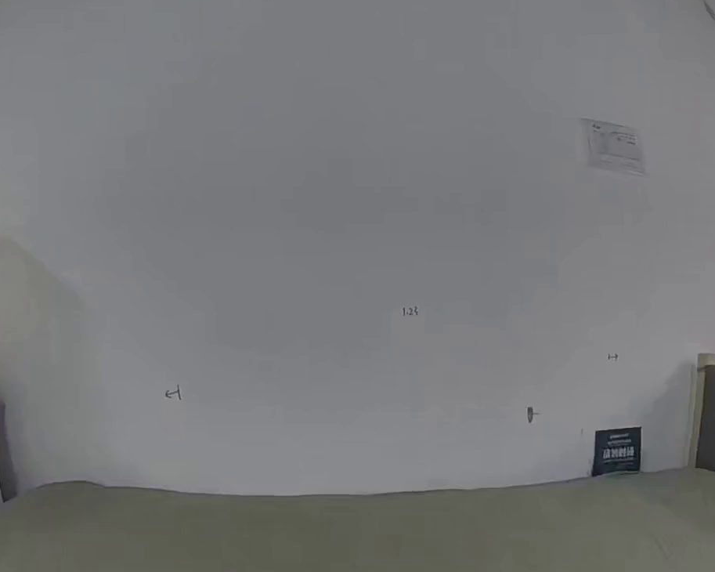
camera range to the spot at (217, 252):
1127 millimetres
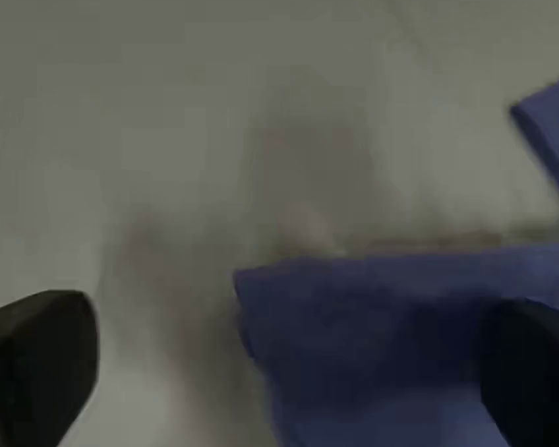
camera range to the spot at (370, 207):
125 millimetres
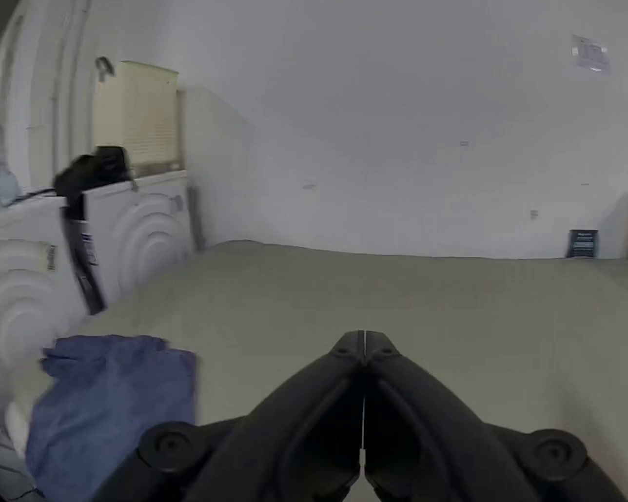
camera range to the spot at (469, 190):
958 millimetres
